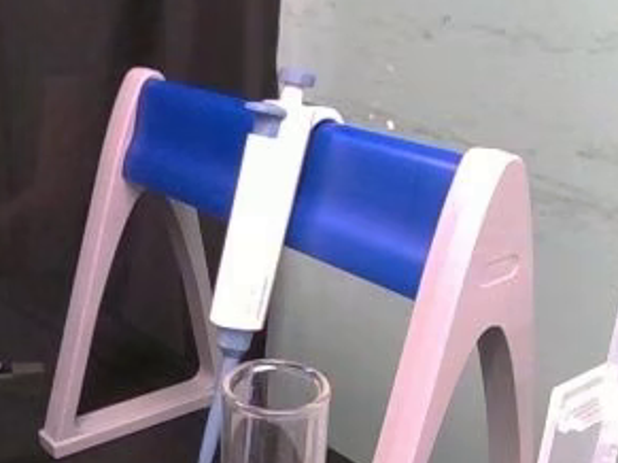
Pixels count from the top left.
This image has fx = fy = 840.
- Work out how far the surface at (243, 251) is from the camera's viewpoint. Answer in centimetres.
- Somewhere near 43 centimetres.
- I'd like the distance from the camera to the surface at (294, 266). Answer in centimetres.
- The surface at (294, 266) sits about 106 centimetres away.
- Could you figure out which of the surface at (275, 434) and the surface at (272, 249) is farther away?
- Probably the surface at (272, 249).
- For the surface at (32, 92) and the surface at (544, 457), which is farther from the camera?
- I think the surface at (32, 92).
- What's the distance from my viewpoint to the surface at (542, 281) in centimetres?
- I'd estimate 83 centimetres.
